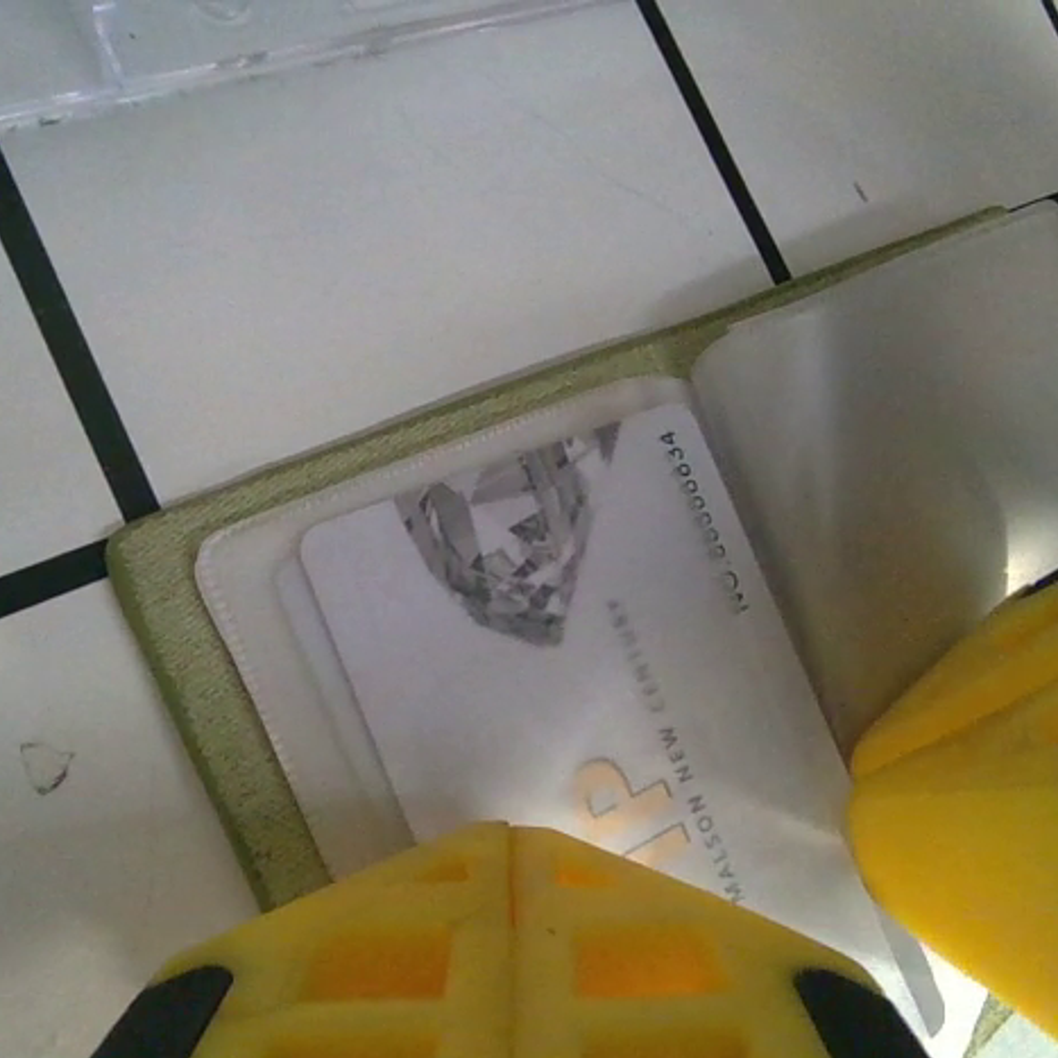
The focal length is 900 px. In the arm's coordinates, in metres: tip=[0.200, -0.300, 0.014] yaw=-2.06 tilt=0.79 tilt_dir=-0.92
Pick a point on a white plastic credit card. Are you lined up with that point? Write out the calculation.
White plastic credit card: at (538, 658)
Spot straight below the gripper: (471, 867)
Error right in the picture ~ 0.003 m
Error up in the picture ~ 0.023 m
Picture right, in the arm's axes = (cos(yaw), sin(yaw)) = (cos(-2.06), sin(-2.06)) = (-0.470, -0.883)
Picture up, in the arm's axes = (-sin(yaw), cos(yaw)) = (0.883, -0.470)
Move = error right * picture right + error up * picture up = 0.003 * (-0.470, -0.883) + 0.023 * (0.883, -0.470) = (0.019, -0.013) m
Target = tip + move = (0.200, -0.300) + (0.019, -0.013) = (0.219, -0.313) m
Length of the move = sqrt(0.019**2 + (-0.013)**2) = 0.023 m
Lined up (within 0.02 m)? 0.023 >= 0.02, so no
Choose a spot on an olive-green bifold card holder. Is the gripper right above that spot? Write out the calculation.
Olive-green bifold card holder: at (209, 680)
Spot straight below the gripper: (471, 867)
Error right in the picture ~ -0.031 m
Error up in the picture ~ 0.020 m
Picture right, in the arm's axes = (cos(yaw), sin(yaw)) = (cos(-2.06), sin(-2.06)) = (-0.470, -0.883)
Picture up, in the arm's axes = (-sin(yaw), cos(yaw)) = (0.883, -0.470)
Move = error right * picture right + error up * picture up = -0.031 * (-0.470, -0.883) + 0.020 * (0.883, -0.470) = (0.032, 0.018) m
Target = tip + move = (0.200, -0.300) + (0.032, 0.018) = (0.232, -0.282) m
Length of the move = sqrt(0.032**2 + 0.018**2) = 0.037 m
Lined up (within 0.02 m)? 0.037 >= 0.02, so no
